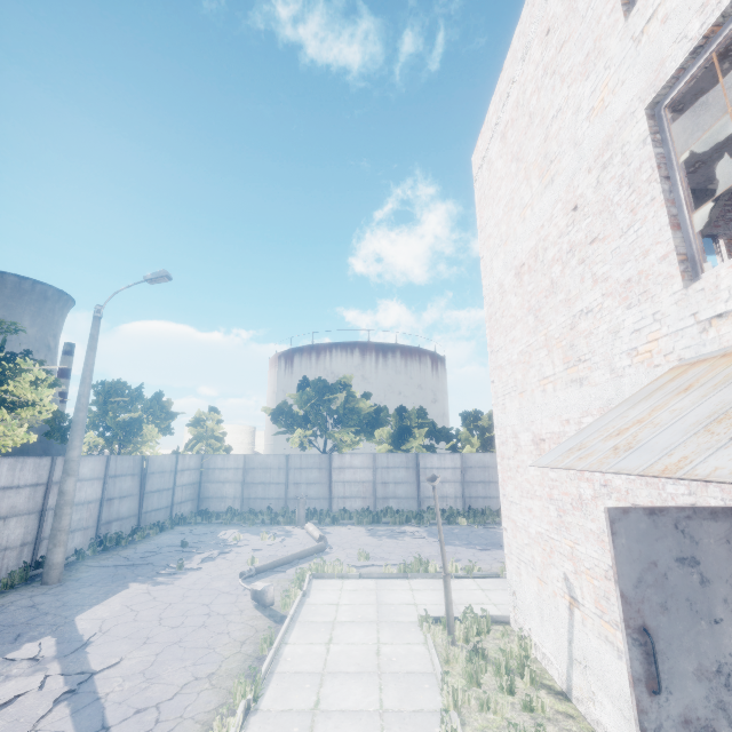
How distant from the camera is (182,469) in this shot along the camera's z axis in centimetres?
2206

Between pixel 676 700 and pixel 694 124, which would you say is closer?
pixel 676 700

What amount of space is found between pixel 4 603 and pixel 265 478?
1497cm

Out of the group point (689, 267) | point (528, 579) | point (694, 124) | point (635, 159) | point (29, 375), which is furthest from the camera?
point (29, 375)

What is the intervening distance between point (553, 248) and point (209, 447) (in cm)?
2576

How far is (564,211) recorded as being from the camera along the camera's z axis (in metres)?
5.88

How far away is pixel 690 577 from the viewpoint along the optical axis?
9.57 feet

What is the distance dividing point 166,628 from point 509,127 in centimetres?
1356

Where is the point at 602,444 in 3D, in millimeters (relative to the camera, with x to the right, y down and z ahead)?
(1809, 600, 2803)

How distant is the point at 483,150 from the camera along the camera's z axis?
999 centimetres

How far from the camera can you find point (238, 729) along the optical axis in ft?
16.6

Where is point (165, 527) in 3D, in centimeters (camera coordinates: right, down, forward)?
(-1001, 807, 1825)

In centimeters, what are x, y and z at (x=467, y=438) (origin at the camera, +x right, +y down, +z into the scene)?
(814, 584, 2942)

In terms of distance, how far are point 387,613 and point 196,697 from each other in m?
4.49

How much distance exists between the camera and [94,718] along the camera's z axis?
17.8ft

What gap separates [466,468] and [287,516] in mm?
11871

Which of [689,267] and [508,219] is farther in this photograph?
[508,219]

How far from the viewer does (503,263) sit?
8531mm

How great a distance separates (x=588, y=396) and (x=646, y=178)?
279cm

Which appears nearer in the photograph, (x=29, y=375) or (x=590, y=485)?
(x=590, y=485)

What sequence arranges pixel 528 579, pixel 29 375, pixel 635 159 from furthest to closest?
pixel 29 375 > pixel 528 579 > pixel 635 159

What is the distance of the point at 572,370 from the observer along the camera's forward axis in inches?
223

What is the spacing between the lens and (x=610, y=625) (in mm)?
4820
